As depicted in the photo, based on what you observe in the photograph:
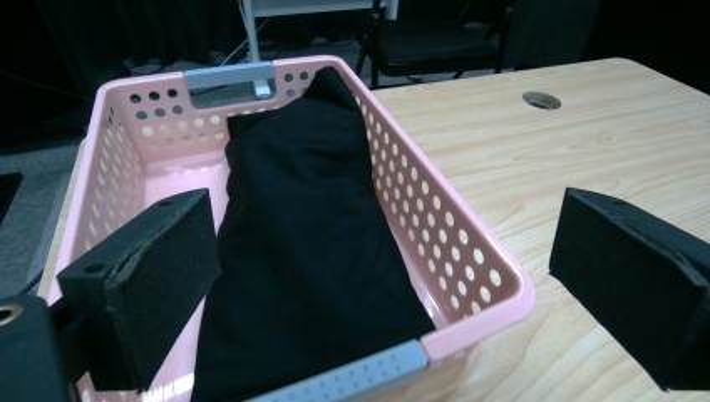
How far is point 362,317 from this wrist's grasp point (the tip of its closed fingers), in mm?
101

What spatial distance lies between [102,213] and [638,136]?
21.21 inches

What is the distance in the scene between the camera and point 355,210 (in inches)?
10.06

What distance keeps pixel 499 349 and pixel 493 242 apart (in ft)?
0.29

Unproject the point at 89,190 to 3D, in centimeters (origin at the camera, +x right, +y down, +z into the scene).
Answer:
(-15.9, -0.7, 21.6)

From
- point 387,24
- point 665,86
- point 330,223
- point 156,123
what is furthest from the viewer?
point 387,24

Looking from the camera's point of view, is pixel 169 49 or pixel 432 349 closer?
pixel 432 349

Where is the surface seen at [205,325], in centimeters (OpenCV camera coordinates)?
(-8.9, 7.3, 21.4)

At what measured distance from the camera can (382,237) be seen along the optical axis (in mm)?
246

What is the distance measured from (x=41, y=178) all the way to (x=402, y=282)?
1.52m

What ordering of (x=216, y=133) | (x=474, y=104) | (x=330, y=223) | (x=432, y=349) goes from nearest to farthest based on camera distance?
(x=432, y=349) → (x=330, y=223) → (x=216, y=133) → (x=474, y=104)

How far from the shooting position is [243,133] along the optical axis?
32.3cm

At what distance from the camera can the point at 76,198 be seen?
8.05 inches

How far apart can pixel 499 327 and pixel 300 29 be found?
2.28 meters

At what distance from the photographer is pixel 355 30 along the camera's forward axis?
7.441 ft

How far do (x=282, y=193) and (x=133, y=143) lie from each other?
0.579 feet

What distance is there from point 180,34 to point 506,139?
202.5cm

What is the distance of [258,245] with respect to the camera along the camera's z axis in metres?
0.23

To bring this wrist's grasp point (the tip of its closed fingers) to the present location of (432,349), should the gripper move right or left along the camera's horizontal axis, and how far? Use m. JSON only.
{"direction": "right", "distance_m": 0.022}

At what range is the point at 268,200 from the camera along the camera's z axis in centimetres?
24.4

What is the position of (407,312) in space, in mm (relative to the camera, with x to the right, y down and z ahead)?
(30, 64, 208)

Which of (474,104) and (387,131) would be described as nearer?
(387,131)

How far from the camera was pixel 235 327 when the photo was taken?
207 millimetres

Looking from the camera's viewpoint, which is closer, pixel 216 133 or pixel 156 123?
pixel 156 123

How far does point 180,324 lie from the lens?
0.08 metres

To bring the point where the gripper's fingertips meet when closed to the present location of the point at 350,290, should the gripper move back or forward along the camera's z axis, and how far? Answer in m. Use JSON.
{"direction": "forward", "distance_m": 0.094}

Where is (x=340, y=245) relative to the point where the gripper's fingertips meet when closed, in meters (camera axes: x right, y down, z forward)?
(-0.019, 0.020, 0.116)
